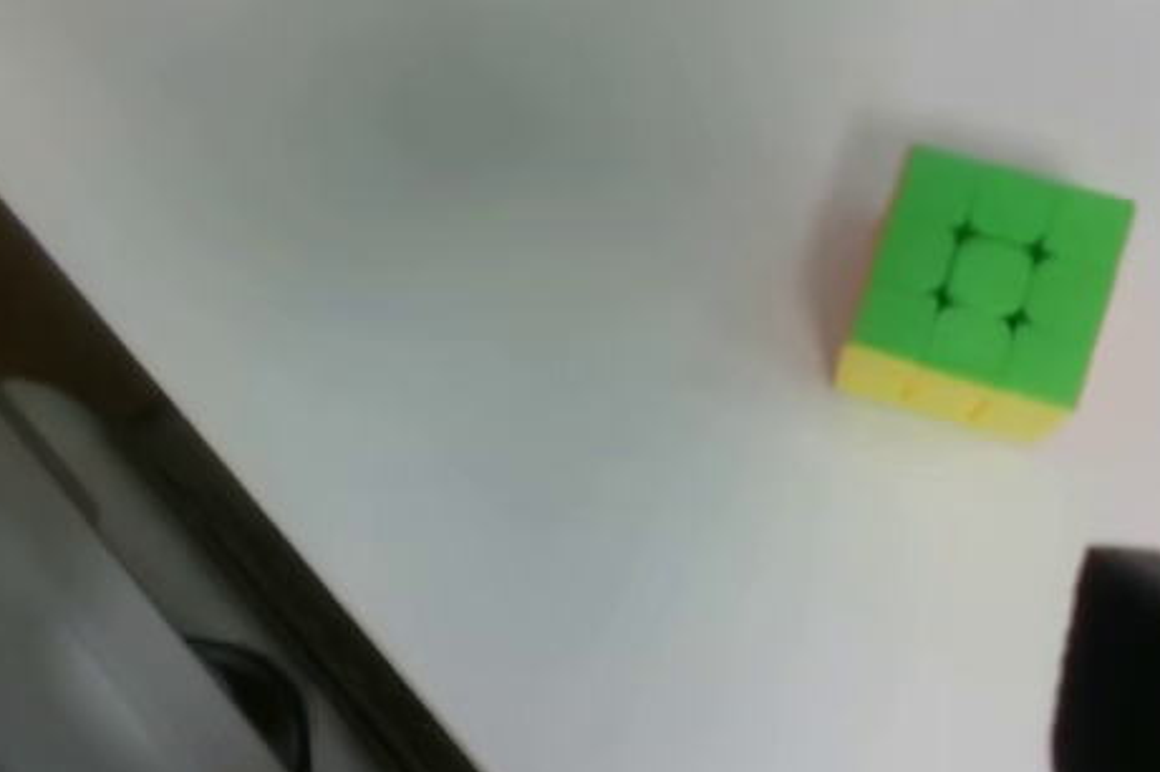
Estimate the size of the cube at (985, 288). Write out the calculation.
True size ≈ 6.5 cm
Edge pixels: (948, 419), (1019, 172)
Size in the image = sqrt((1019 - 948)^2 + (419 - 172)^2) = 257 px
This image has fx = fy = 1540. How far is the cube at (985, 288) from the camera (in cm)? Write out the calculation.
Depth = focal length * true size / size in the image = 1540 * 6.5 / 257 = 38.9 cm
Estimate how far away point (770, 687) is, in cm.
39.8
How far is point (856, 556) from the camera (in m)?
0.404
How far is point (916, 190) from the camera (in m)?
0.366
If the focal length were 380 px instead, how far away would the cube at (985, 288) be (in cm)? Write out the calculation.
Depth = focal length * true size / size in the image = 380 * 6.5 / 257 = 9.6 cm
